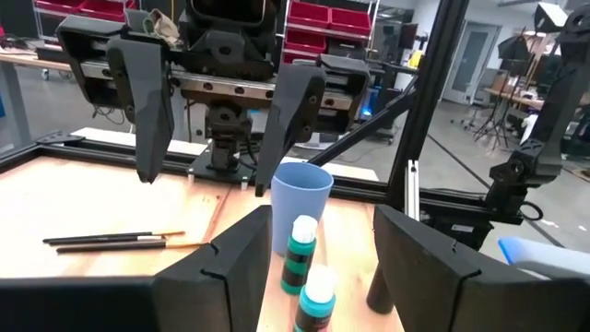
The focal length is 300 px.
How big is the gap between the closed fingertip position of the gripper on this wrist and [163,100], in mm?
115

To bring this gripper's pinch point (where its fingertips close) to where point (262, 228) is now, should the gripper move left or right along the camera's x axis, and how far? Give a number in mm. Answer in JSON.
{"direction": "left", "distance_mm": 20}

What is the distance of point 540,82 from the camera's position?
4.325 meters

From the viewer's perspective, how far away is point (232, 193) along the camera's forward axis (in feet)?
1.882

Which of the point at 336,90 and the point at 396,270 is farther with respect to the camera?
the point at 336,90

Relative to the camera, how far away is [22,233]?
0.396 meters

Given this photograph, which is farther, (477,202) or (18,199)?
(477,202)

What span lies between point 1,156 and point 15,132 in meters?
2.376

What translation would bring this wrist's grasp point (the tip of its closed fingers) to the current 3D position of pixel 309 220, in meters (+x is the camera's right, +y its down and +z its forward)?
(0.004, 0.042, 0.238)

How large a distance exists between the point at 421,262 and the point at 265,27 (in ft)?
0.567

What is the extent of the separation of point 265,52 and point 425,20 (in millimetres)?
4711

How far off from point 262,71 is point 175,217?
1.191 feet

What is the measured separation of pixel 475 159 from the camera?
3.875 metres

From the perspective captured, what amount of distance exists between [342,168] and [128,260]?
1.731 ft

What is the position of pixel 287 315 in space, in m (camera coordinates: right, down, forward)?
(-0.012, 0.170, 0.342)

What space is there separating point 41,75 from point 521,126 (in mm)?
7162

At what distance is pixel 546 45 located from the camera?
423.5 cm

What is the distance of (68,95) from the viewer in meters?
3.489

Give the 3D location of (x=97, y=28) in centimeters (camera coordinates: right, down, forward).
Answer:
(-11.2, -7.8, 16.5)

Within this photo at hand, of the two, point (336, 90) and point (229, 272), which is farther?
point (336, 90)

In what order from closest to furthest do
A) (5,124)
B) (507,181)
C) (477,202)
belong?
(507,181)
(477,202)
(5,124)

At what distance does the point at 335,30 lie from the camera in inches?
152.44

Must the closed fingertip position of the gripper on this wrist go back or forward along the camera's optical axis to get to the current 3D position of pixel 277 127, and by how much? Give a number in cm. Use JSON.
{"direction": "forward", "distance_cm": 5.1}

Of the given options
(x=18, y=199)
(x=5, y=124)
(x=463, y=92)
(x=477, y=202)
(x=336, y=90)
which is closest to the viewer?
(x=336, y=90)

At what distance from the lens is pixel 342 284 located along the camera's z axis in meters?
0.401

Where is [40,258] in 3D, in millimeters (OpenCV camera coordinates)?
(-316, 111, 362)

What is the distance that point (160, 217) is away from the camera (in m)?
0.474
